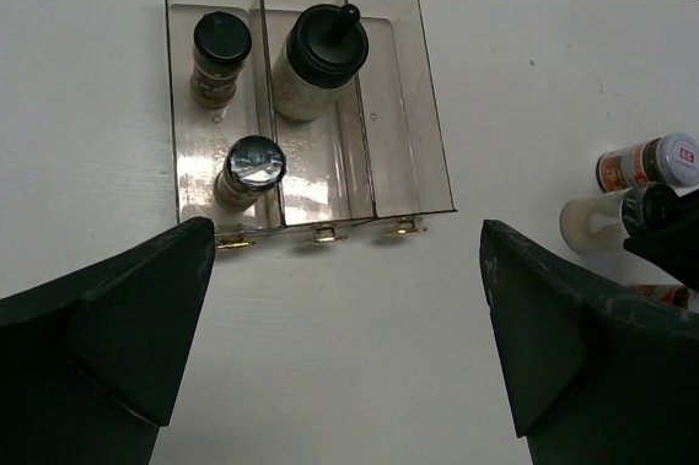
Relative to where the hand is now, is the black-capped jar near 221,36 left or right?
Left
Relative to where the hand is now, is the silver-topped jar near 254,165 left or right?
Left
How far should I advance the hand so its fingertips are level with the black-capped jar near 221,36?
Roughly 8.5 inches
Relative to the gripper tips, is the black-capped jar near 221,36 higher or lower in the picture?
Higher
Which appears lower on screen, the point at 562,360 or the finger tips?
The point at 562,360
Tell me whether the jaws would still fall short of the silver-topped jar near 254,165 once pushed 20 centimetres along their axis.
No
